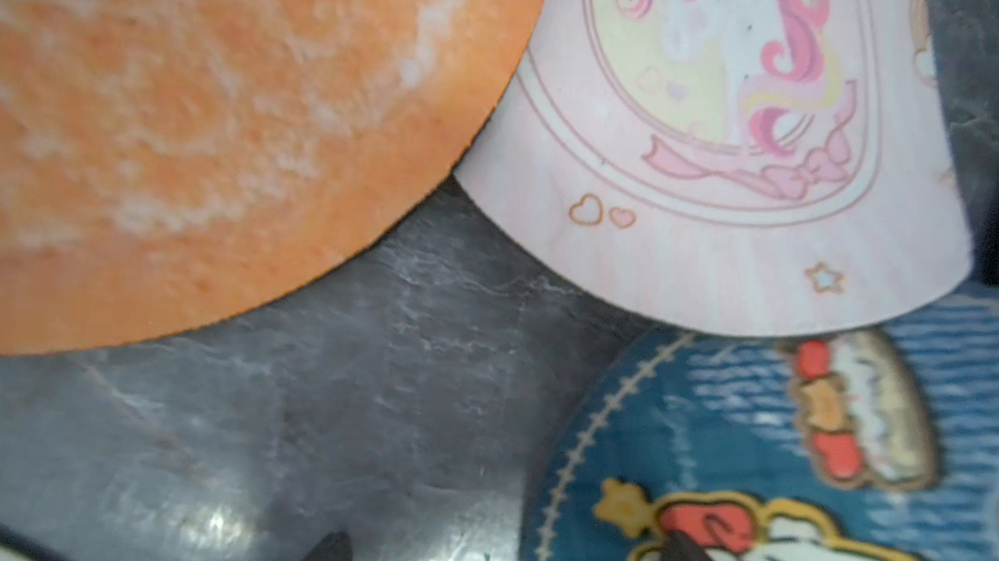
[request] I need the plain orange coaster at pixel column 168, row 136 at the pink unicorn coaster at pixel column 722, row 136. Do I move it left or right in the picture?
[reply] Right
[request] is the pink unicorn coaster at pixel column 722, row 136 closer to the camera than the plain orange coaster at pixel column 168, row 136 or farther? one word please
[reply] Farther
